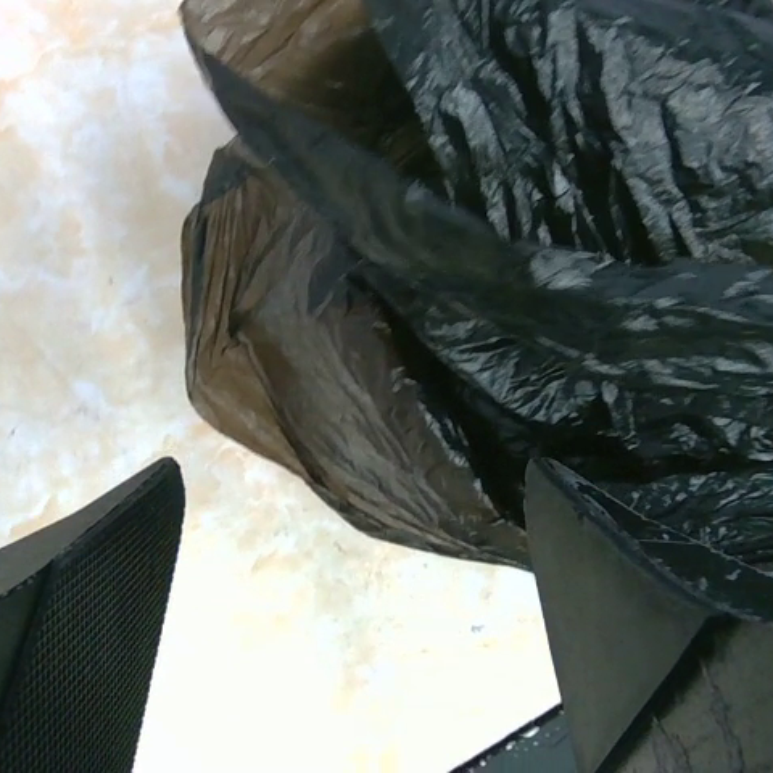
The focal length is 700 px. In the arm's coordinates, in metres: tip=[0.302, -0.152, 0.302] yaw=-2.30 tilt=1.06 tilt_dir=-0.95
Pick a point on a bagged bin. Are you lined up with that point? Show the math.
Bagged bin: pixel (640, 250)
Going straight down, the gripper lands at: (177, 486)
Error right in the picture ≈ 0.061 m
Error up in the picture ≈ 0.050 m
Picture right, in the arm's axes = (cos(yaw), sin(yaw)) = (cos(-2.30), sin(-2.30)) = (-0.666, -0.746)
Picture up, in the arm's axes = (-sin(yaw), cos(yaw)) = (0.746, -0.666)
Move = error right × picture right + error up × picture up = 0.061 × (-0.666, -0.746) + 0.050 × (0.746, -0.666) = (-0.003, -0.079) m
New position = tip + move = (0.302, -0.152) + (-0.003, -0.079) = (0.299, -0.231) m
Length of the move = √((-0.003)² + (-0.079)²) = 0.079 m
Lined up (within 0.02 m)? 0.079 ≥ 0.02, so no
